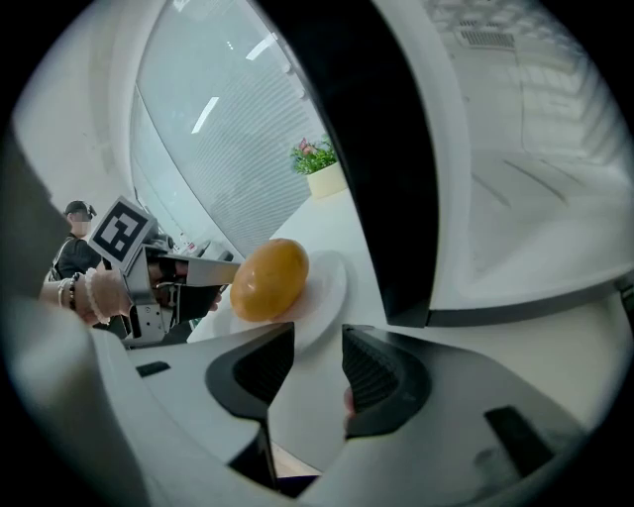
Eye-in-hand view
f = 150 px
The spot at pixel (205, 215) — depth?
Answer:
106.5 centimetres.
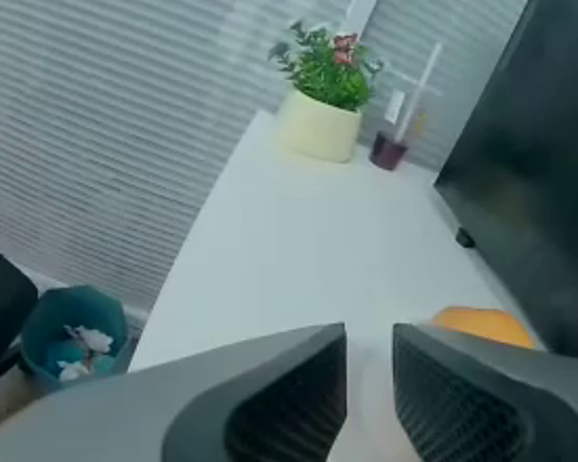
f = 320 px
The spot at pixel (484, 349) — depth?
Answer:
7.9 centimetres.
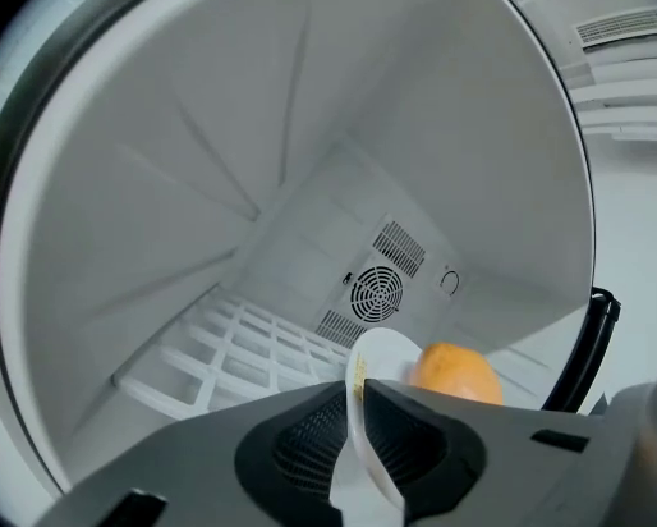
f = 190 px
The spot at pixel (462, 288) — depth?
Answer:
29.8 centimetres.
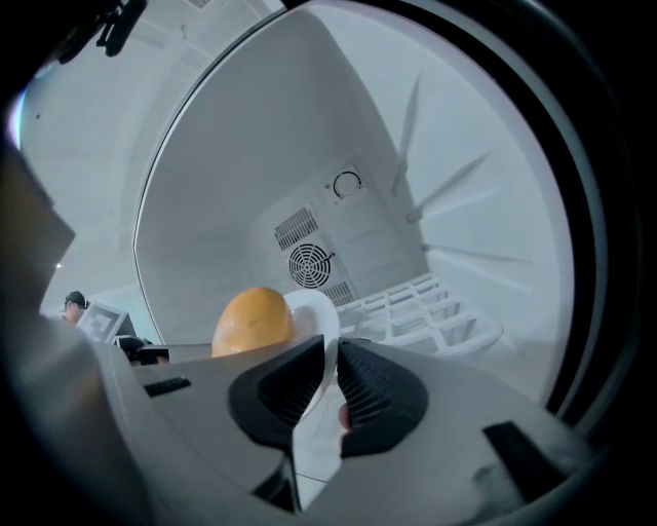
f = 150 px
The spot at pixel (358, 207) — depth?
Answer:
23.2 centimetres.
